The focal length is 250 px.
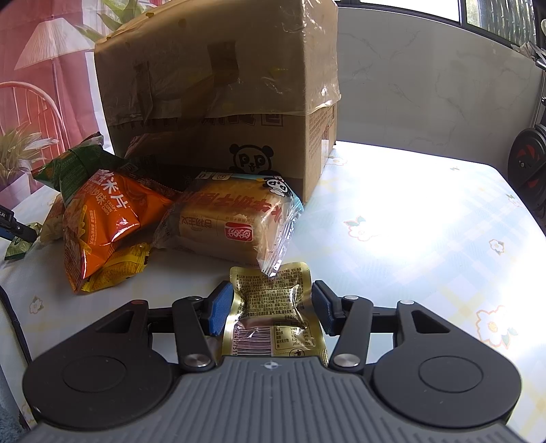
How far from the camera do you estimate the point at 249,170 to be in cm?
25.0

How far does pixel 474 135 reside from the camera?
1.13 m

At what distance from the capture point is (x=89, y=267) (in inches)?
6.30

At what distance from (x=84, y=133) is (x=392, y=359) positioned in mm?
786

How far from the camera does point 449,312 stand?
5.45 inches

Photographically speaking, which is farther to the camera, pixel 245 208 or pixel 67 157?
pixel 67 157

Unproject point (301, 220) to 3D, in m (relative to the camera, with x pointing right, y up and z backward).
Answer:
(0.029, 0.004, -0.240)

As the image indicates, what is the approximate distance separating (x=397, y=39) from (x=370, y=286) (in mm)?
1465

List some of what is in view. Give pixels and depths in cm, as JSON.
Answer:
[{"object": "gold foil pouch", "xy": [273, 312], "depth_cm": 13.1}, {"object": "desk", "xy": [410, 218], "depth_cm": 23.0}]

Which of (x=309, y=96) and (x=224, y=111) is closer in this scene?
(x=309, y=96)

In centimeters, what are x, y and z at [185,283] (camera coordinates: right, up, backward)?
(-6.5, -4.4, -18.3)

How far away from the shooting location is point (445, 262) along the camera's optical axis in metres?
0.18

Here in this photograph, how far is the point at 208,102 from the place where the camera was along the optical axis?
0.21m

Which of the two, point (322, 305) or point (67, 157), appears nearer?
point (322, 305)

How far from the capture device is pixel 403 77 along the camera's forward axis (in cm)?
110.1

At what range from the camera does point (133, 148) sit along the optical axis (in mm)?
225

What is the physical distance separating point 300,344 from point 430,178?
308 mm

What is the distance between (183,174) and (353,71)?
131.6 cm
